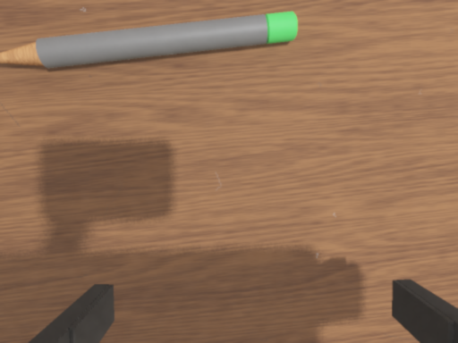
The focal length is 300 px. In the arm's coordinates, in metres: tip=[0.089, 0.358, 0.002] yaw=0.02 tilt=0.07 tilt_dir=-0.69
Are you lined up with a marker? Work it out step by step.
Marker: at (155, 40)
Spot straight below the gripper: (242, 261)
Error right in the picture ≈ -0.038 m
Error up in the picture ≈ 0.106 m
Picture right, in the arm's axes = (cos(yaw), sin(yaw)) = (cos(0.02), sin(0.02)) = (1.000, 0.020)
Picture up, in the arm's axes = (-sin(yaw), cos(yaw)) = (-0.020, 1.000)
Move = error right × picture right + error up × picture up = -0.038 × (1.000, 0.020) + 0.106 × (-0.020, 1.000) = (-0.040, 0.105) m
New position = tip + move = (0.089, 0.358) + (-0.040, 0.105) = (0.049, 0.463) m
Distance to move = √((-0.040)² + 0.105²) = 0.112 m
Lined up (within 0.02 m)? 0.112 ≥ 0.02, so no
